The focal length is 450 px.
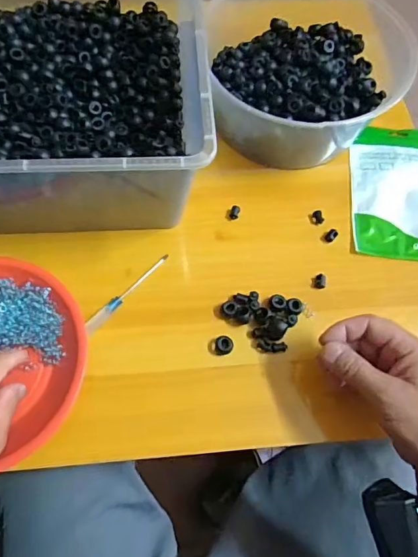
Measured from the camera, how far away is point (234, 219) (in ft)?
1.608

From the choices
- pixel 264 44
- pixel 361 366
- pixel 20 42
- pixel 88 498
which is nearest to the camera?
pixel 361 366

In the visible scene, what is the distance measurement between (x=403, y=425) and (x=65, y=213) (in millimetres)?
336

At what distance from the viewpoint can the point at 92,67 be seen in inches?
18.89

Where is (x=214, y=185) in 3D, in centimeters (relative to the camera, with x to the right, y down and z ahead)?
(0.6, -10.2, 49.2)

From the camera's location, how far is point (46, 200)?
1.334ft

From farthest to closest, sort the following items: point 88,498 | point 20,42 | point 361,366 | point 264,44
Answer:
point 264,44 → point 20,42 → point 88,498 → point 361,366

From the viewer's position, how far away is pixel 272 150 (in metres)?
0.489

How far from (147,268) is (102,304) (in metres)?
0.060

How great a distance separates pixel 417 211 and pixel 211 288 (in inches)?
9.77

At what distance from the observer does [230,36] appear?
0.538m

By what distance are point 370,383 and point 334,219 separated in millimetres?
203

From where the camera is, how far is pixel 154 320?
44.1cm

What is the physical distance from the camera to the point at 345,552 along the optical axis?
0.484 metres

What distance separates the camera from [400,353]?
1.216 feet

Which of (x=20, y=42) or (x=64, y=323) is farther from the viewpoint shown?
(x=20, y=42)

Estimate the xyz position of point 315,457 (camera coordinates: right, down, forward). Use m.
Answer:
(0.126, 0.214, 0.552)

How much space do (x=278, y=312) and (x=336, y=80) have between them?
0.261 metres

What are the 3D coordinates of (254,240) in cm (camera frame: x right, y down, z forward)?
(4.9, -4.1, 48.5)

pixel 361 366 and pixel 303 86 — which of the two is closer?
pixel 361 366

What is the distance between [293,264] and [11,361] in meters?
0.294

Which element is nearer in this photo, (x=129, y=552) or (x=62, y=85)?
(x=129, y=552)

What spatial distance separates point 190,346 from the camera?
1.439ft
